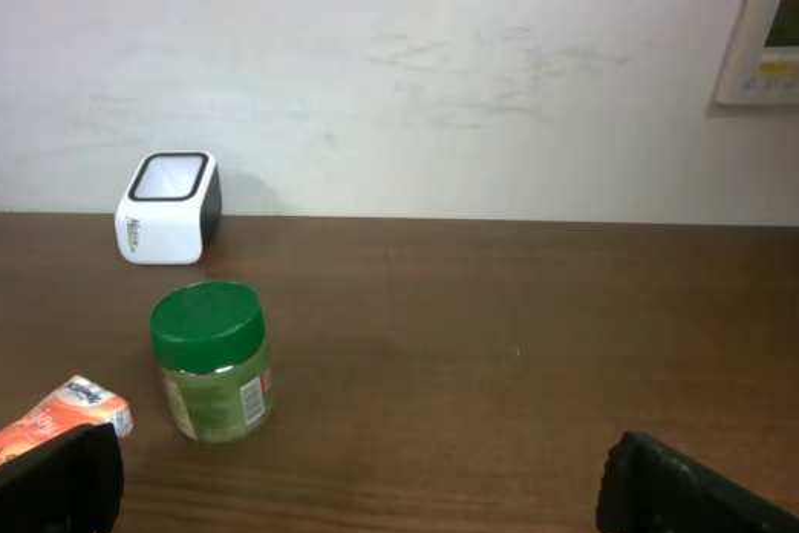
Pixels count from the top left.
(1) To remove the barcode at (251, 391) from the shot by discarding one half, left or right, which half goes? Format: JSON
Solution: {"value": "left"}
(2) To find the jar in a copy of this photo flipped top-to-bottom, should you look on the right or left? Format: JSON
Solution: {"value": "left"}
